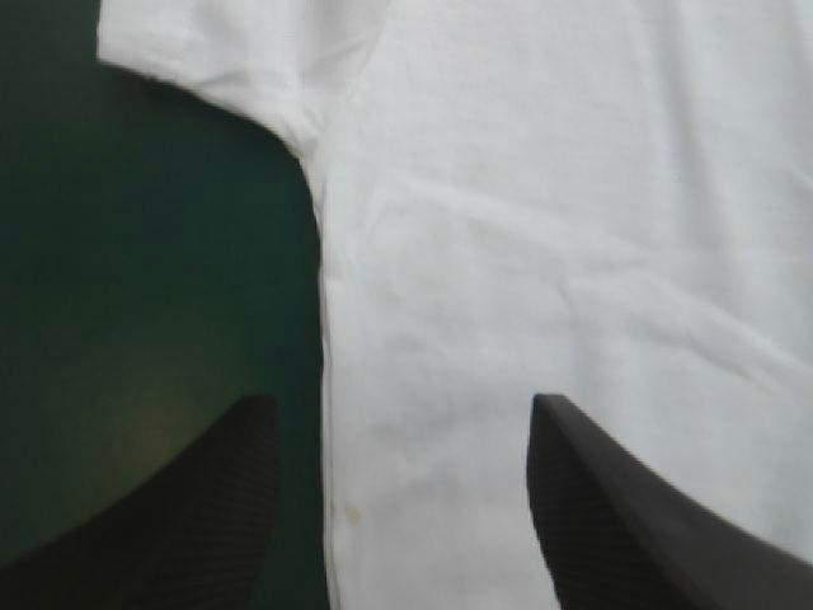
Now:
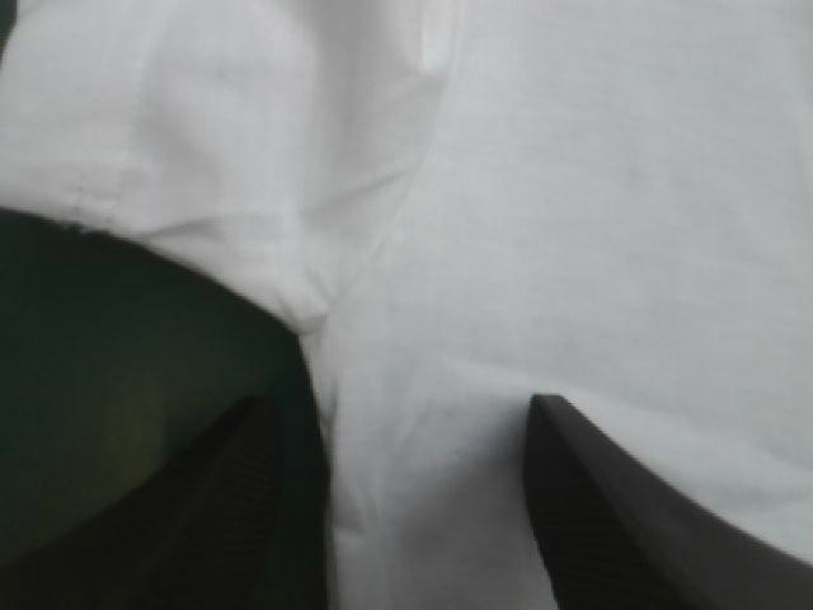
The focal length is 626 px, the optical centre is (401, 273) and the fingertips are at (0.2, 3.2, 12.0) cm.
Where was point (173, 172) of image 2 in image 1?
[217, 41]
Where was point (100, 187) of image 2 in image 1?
[172, 51]
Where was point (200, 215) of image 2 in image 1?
[234, 69]
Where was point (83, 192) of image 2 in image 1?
[161, 53]
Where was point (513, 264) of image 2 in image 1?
[444, 116]
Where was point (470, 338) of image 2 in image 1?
[415, 159]
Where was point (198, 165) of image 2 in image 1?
[233, 36]
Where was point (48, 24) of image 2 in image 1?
out of view
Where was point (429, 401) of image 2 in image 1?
[387, 201]
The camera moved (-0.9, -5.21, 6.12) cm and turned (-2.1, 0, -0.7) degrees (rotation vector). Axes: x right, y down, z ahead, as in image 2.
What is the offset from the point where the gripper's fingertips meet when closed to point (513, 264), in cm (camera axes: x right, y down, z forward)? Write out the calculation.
In image 1: (444, 116)
Lens distortion: small
With the camera's turn undone = (444, 116) rotated by (2.1, 0, 0.7) degrees = (447, 92)
Disparity in y = 92 - 264 = -172 px
Pixels from centre = 92 - 273 = -181 px
Depth = (focal length × move down - pixels from centre × move ahead) / disparity = (626 × (-5.21) - (-181) × 6.12) / (-172) = (-3261.46 - (-1107.72)) / (-172) = -2153.74 / (-172) = 12.5 cm
Right of the camera = (x - centre x) × depth / focal length = (513 - 401) × 12.5 / 626 = 2.2 cm
Down from the camera = (y - centre y) × depth / focal length = (264 - 273) × 12.5 / 626 = -0.2 cm
Offset = (right, down, depth) - fingertips = (2.2, -0.2, 12.5) - (0.2, 3.2, 12.0) = (2.0, -3.4, 0.5) cm
Between the fingers? no
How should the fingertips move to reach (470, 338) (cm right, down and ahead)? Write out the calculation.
In image 1: (415, 159)
Lens distortion: small
With the camera's turn undone = (415, 159) rotated by (2.1, 0, 0.7) degrees = (417, 135)
Disparity in y = 135 - 338 = -203 px
Pixels from centre = 135 - 273 = -138 px
Depth = (focal length × move down - pixels from centre × move ahead) / disparity = (626 × (-5.21) - (-138) × 6.12) / (-203) = (-3261.46 - (-844.56)) / (-203) = -2416.9 / (-203) = 11.9 cm
Right of the camera = (x - centre x) × depth / focal length = (470 - 401) × 11.9 / 626 = 1.3 cm
Down from the camera = (y - centre y) × depth / focal length = (338 - 273) × 11.9 / 626 = 1.2 cm
Offset = (right, down, depth) - fingertips = (1.3, 1.2, 11.9) - (0.2, 3.2, 12.0) = (1.1, -2.0, -0.1) cm
Between the fingers? maybe
